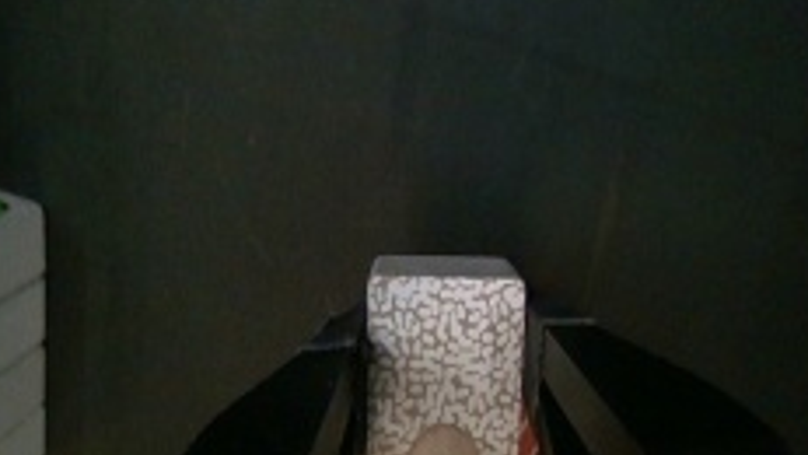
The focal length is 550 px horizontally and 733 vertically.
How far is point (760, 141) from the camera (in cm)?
15.7
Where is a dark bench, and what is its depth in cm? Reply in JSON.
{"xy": [421, 57], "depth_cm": 17.1}
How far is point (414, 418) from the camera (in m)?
0.126
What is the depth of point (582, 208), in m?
0.172
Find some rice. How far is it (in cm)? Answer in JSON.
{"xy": [442, 442], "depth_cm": 12.6}
